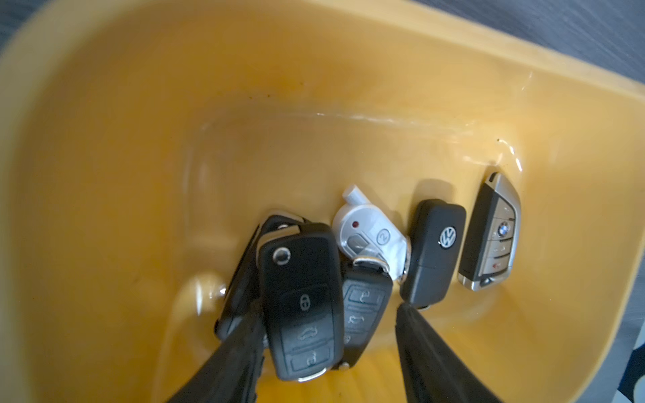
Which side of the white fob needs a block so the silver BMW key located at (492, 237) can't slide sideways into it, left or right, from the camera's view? Right
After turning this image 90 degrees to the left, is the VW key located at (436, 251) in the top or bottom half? Top
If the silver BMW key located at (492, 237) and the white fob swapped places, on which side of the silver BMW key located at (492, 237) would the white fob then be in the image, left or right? Right
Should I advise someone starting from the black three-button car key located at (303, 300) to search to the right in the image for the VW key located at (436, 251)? Yes
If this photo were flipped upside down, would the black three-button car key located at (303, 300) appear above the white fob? Yes
